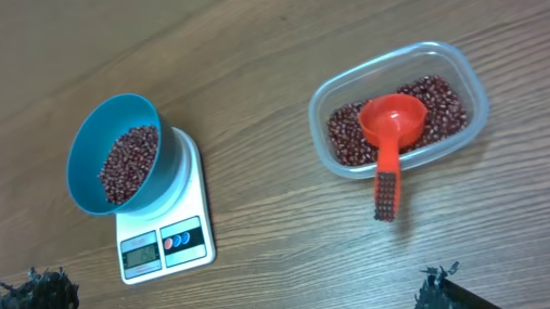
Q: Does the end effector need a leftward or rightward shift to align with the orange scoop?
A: Right.
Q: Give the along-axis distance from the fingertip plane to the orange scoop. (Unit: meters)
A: 0.283 metres.
